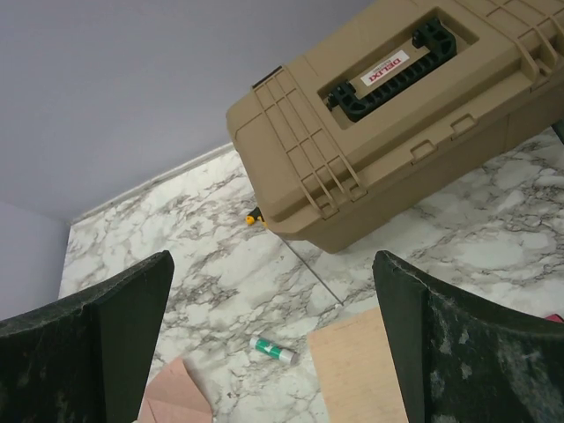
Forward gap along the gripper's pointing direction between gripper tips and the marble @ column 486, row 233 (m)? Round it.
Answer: 0.21
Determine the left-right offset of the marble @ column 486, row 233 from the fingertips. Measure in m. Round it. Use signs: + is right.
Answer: 0.29
